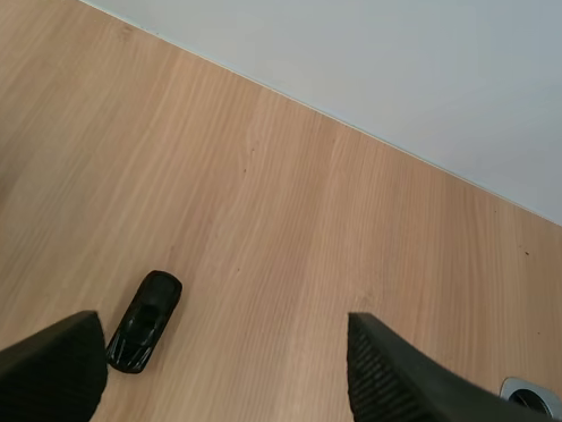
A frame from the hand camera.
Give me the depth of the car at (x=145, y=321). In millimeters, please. 282 mm
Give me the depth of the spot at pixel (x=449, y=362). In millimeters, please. 378 mm
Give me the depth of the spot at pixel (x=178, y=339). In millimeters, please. 304 mm
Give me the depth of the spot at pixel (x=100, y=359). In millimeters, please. 111 mm
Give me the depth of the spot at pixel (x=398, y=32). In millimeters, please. 342 mm
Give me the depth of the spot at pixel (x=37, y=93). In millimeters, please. 336 mm
